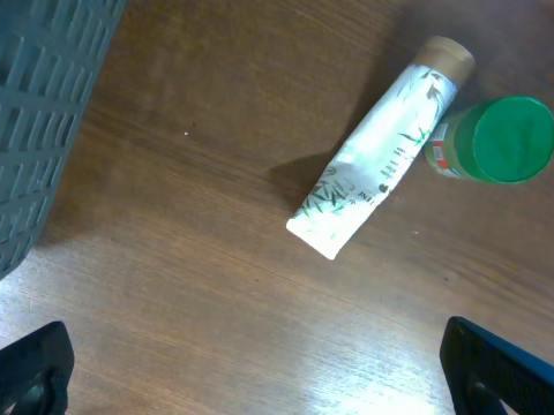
Please tell me the depth of the spot at (81,240) as seen from the camera. Reply in plain English.
Answer: Looks like 14.0 inches.
Work out how far the spot at (540,24) is from the camera's viewpoint. Reply in plain English.
Answer: 14.2 inches or so.
How far is the spot at (249,360) from me, looking through this camera? Reply in plain English.
Answer: Looks like 15.3 inches.
What's the camera depth reading for the spot at (301,166)? Reply in plain English.
Answer: Roughly 14.3 inches.
What's the camera's distance to the spot at (434,356)? Reply in plain English.
Answer: It's roughly 15.9 inches from the lens.
depth of the spot at (307,397)
Reply in plain English.
Answer: I'd say 15.8 inches.
Would you say the spot at (502,261) sits under 12 inches away from the camera?
Answer: No
